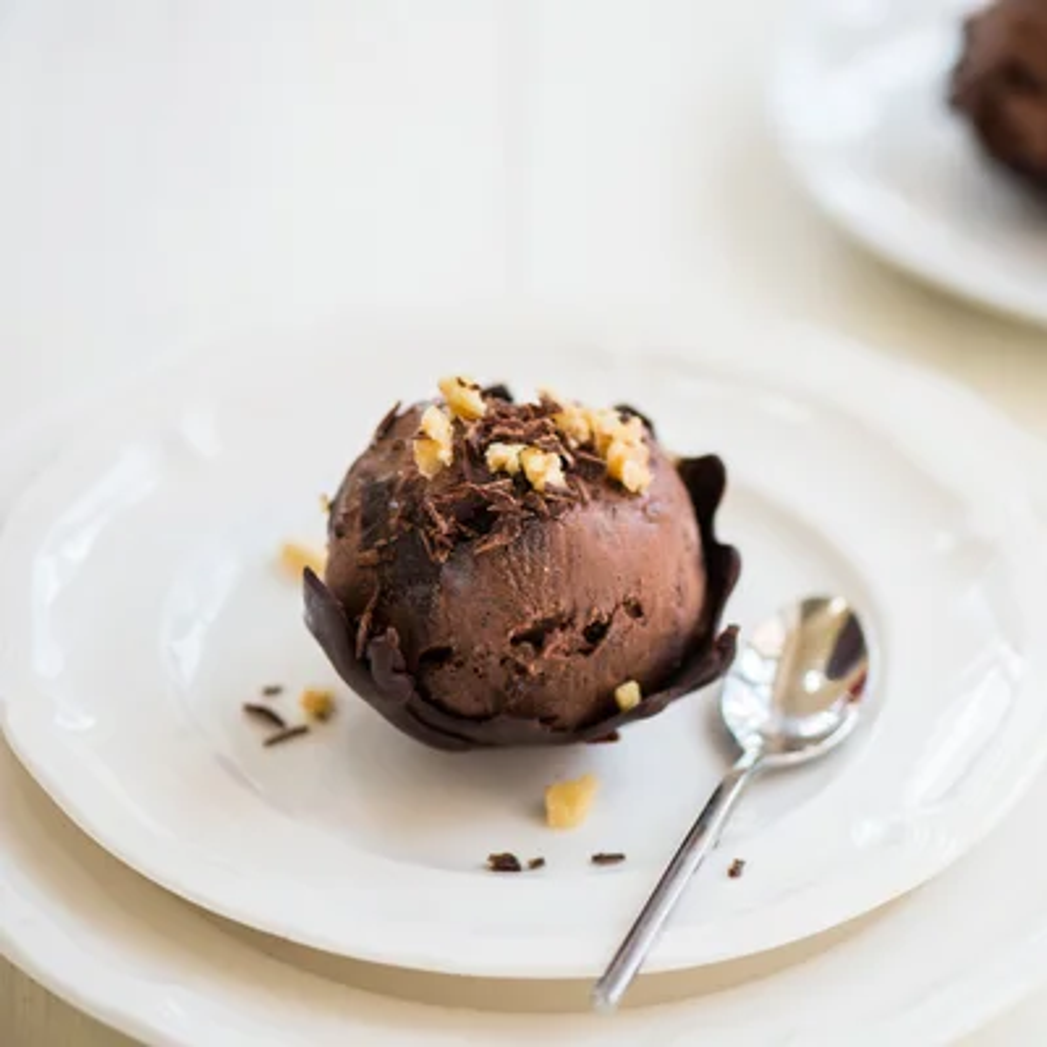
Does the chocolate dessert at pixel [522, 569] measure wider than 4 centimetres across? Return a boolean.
True
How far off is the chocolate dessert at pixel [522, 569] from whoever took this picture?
Approximately 49.8 centimetres.
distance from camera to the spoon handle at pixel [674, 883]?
Approximately 47.7 centimetres.
